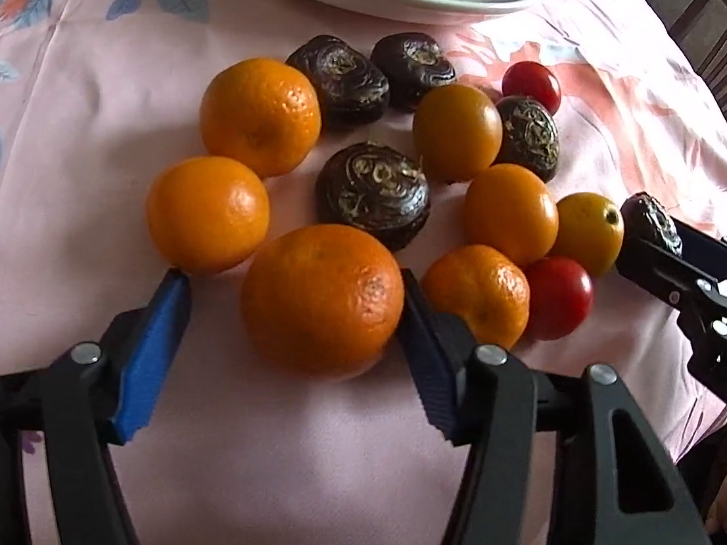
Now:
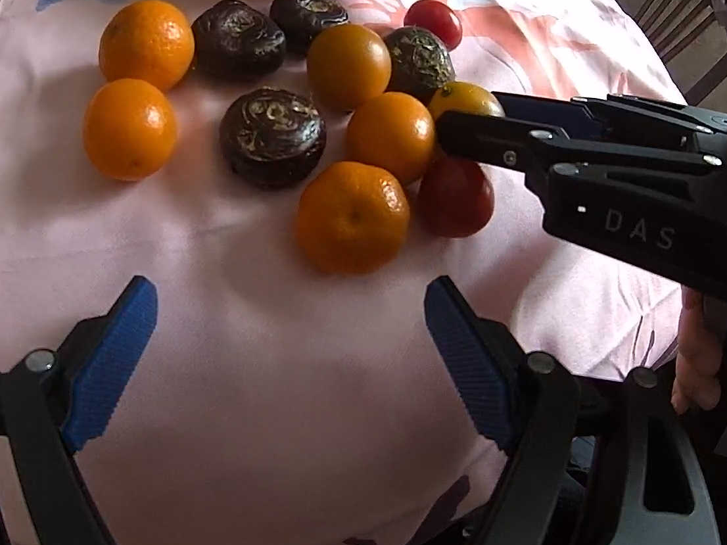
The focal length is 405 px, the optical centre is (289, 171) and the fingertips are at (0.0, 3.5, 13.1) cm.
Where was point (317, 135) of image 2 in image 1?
[424, 204]
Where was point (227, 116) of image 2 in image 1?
[325, 171]
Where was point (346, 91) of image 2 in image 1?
[455, 158]
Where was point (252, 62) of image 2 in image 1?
[354, 111]
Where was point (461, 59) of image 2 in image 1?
[555, 123]
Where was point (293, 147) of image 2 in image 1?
[400, 217]
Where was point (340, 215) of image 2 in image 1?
[467, 310]
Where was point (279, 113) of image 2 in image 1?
[386, 175]
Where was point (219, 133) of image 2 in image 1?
[316, 189]
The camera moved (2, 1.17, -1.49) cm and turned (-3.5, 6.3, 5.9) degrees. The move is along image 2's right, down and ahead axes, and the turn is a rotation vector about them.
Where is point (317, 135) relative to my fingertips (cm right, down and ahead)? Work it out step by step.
In image 1: (424, 204)
Lens distortion: too large to triangulate
Depth: about 14.6 cm
Right of the camera = (x - centre x) * depth / focal length = (317 - 289) * 14.6 / 405 = 1.0 cm
Down from the camera = (y - centre y) * depth / focal length = (135 - 171) * 14.6 / 405 = -1.3 cm
Offset = (right, down, depth) - fingertips = (1.0, -1.3, 14.6) - (0.0, 3.5, 13.1) = (1.0, -4.8, 1.5) cm
Between the fingers? no
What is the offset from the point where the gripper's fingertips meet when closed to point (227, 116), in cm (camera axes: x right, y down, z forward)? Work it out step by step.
In image 1: (325, 171)
Lens distortion: small
Corrected for the turn = (325, 171) rotated by (3.5, -6.3, -5.9) degrees = (279, 145)
Shift in x = 279 - 227 = 52 px
Pixels from centre = 279 - 289 = -10 px
Depth = (focal length * move right - pixels from centre * move ahead) / shift = (405 * 2 - (-10) * (-1.49)) / 52 = (810 - 14.9) / 52 = 795.1 / 52 = 15.3 cm
Right of the camera = (x - centre x) * depth / focal length = (227 - 289) * 15.3 / 405 = -2.3 cm
Down from the camera = (y - centre y) * depth / focal length = (116 - 171) * 15.3 / 405 = -2.1 cm
Offset = (right, down, depth) - fingertips = (-2.3, -2.1, 15.3) - (0.0, 3.5, 13.1) = (-2.3, -5.6, 2.2) cm
Between the fingers? no
